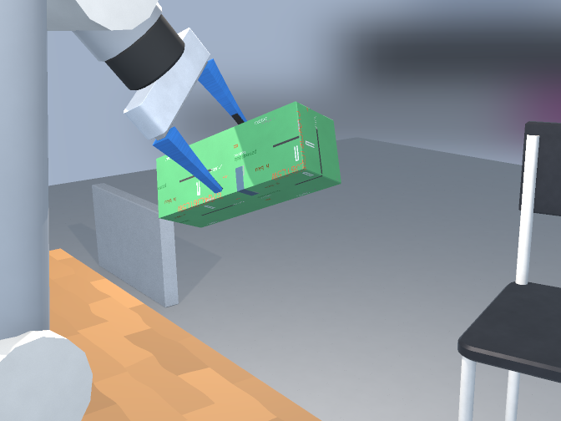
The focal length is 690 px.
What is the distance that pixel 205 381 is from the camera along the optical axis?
826 millimetres

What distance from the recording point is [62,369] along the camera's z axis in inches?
21.62

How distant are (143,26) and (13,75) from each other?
0.161 m

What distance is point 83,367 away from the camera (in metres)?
0.565

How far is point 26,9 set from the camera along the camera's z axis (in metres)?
0.497

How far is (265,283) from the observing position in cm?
296.6

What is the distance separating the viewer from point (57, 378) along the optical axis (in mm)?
547

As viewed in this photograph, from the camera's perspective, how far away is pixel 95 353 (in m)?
0.899

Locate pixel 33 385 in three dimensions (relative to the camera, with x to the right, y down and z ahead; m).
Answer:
(-0.190, 0.134, 0.531)

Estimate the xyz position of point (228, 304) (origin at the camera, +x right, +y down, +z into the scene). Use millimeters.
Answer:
(-208, 373, 2754)

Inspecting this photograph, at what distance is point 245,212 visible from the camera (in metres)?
0.781

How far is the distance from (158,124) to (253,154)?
0.352 feet

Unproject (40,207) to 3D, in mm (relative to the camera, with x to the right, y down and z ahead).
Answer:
(-186, -2, 535)

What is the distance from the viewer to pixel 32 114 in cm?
51.3
